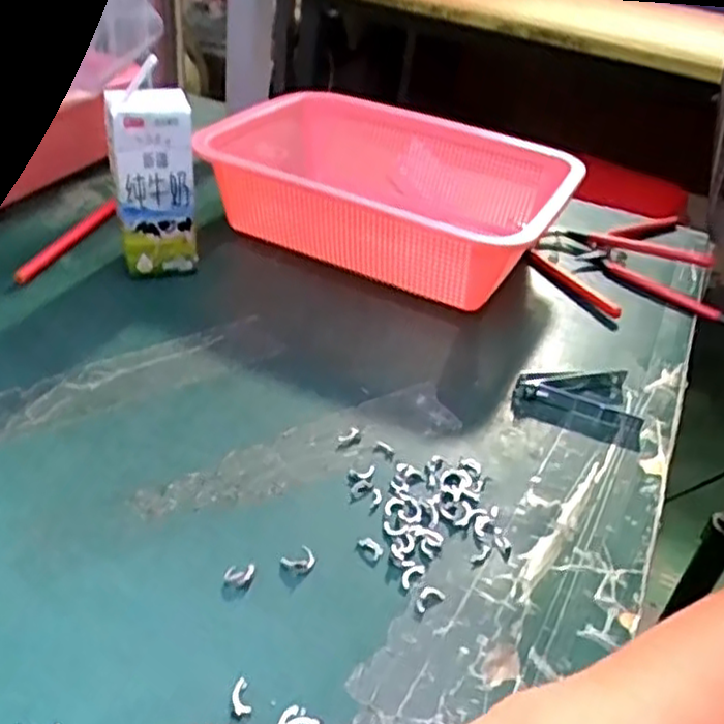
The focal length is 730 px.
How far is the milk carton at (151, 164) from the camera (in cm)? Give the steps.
Edge pixels: (151, 53), (172, 273)
Physical size ≈ 14.4 cm
Size in the image = √((172 − 151)² + (273 − 53)²) = 221 px
Distance = focal length × physical size ÷ size in the image = 730 × 14.4 ÷ 221 = 47.6 cm
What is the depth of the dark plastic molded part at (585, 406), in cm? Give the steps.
Edge pixels: (515, 382), (644, 420)
Physical size ≈ 8.3 cm
Size in the image = √((644 − 515)² + (420 − 382)²) = 134 px
Distance = focal length × physical size ÷ size in the image = 730 × 8.3 ÷ 134 = 45.2 cm
